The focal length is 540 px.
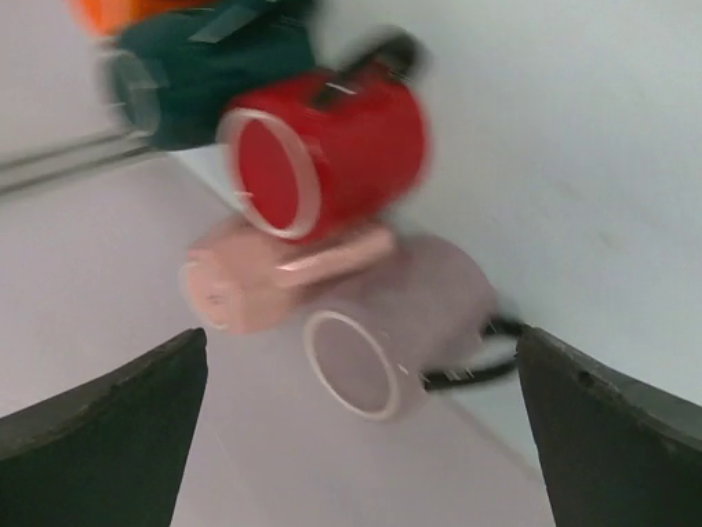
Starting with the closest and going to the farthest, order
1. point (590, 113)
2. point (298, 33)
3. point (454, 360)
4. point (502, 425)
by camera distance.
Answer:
point (590, 113), point (454, 360), point (298, 33), point (502, 425)

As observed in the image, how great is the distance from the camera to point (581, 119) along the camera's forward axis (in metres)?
0.250

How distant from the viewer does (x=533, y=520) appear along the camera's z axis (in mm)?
405

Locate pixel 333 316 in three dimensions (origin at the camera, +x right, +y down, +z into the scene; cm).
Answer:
(-1.0, 2.9, 29.7)

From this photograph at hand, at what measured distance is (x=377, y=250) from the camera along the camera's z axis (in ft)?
1.108

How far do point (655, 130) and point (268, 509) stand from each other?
1.079ft

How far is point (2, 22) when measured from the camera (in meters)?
0.441

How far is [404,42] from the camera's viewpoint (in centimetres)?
29.6

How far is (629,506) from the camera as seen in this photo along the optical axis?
0.272 ft

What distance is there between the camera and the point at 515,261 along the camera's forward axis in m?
0.307

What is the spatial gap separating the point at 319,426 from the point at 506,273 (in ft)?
0.656

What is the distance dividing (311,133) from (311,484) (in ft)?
0.846

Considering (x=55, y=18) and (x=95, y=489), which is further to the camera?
(x=55, y=18)

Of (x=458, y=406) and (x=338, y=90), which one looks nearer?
(x=338, y=90)

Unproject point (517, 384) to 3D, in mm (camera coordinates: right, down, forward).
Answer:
(107, 77, 341)

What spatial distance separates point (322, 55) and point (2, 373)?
0.321 meters

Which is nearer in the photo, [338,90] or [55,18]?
[338,90]

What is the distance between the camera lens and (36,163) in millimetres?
527

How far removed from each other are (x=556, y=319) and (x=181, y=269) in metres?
0.340

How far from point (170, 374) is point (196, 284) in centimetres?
21.9

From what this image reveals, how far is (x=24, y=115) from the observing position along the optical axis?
0.498 meters

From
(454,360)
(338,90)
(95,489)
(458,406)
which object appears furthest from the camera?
(458,406)

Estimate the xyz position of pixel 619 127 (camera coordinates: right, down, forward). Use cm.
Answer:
(12.2, -6.1, 23.9)
